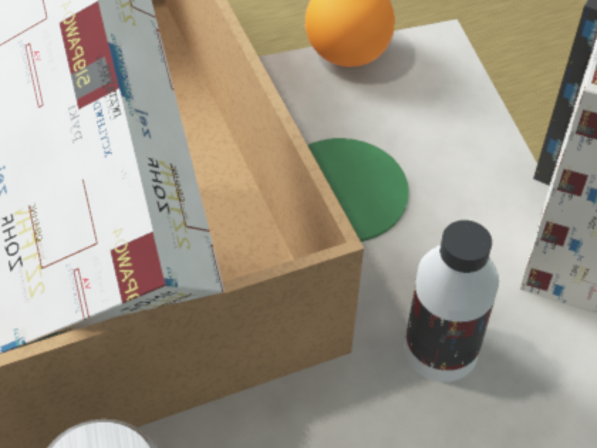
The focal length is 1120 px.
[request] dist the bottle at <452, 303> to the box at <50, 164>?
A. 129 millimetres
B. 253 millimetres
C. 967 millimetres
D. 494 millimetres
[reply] B. 253 millimetres
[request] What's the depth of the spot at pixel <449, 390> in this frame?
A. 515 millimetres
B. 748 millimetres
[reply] B. 748 millimetres
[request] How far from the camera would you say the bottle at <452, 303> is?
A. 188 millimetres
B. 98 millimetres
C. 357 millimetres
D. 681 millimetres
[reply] D. 681 millimetres
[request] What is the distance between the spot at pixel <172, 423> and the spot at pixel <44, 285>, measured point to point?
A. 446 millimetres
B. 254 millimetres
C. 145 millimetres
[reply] C. 145 millimetres
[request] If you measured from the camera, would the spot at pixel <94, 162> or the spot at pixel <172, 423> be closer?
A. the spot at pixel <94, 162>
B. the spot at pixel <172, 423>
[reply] A. the spot at pixel <94, 162>
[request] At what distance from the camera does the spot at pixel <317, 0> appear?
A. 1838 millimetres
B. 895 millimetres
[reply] B. 895 millimetres
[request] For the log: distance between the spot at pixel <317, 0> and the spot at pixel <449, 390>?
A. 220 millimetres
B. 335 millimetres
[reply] B. 335 millimetres
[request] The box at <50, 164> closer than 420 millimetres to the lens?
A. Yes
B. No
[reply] B. No
